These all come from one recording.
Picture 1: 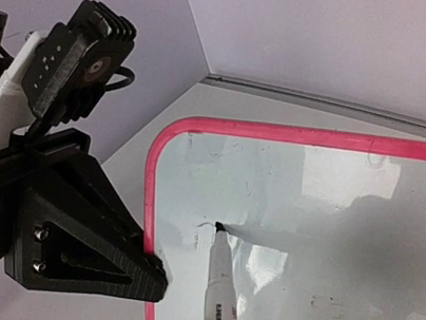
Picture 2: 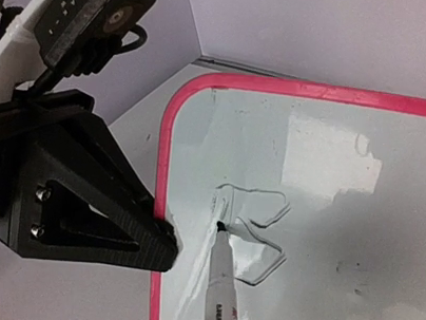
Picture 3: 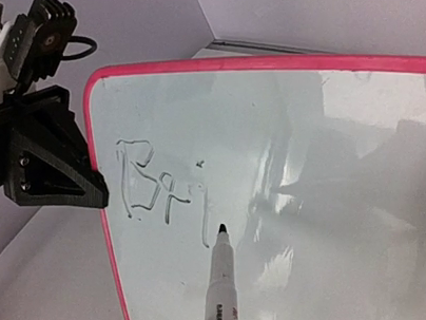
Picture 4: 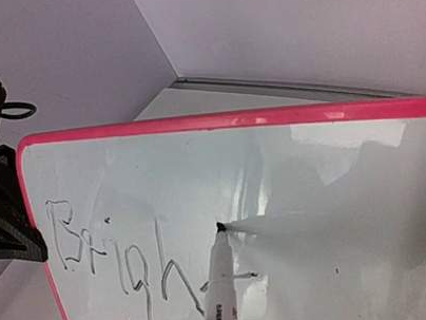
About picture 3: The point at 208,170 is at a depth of 172 millimeters.
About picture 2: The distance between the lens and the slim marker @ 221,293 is 104 millimeters.
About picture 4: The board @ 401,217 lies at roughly 109 millimeters from the camera.
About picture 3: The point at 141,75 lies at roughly 179 millimeters from the camera.
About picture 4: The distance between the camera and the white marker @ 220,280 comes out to 109 millimeters.
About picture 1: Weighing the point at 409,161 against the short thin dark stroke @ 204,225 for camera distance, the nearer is the point at 409,161.
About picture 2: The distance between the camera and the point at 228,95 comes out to 131 millimeters.
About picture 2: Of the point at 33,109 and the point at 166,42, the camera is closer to the point at 33,109.
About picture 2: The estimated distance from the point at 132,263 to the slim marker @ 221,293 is 65 millimeters.
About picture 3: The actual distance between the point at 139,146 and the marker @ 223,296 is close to 107 millimeters.
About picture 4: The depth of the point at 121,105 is 773 millimeters.
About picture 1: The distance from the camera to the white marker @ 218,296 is 104 millimeters.
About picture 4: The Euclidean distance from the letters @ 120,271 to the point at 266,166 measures 113 millimeters.
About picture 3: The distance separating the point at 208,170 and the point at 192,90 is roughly 38 millimeters.
